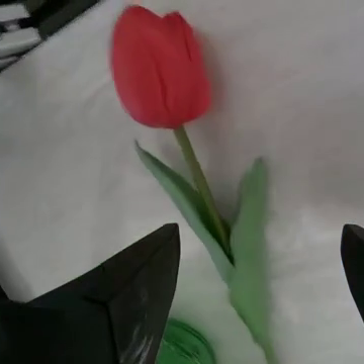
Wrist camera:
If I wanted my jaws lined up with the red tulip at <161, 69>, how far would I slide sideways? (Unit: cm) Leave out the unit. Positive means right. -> -3.7
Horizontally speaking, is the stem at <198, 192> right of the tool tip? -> No
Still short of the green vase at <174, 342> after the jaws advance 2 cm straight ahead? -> Yes
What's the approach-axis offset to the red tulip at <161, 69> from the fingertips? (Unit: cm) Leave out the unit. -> 3.3
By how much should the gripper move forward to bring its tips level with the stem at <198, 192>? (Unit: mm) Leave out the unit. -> 46
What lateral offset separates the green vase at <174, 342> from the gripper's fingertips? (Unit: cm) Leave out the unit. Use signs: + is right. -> -4.1
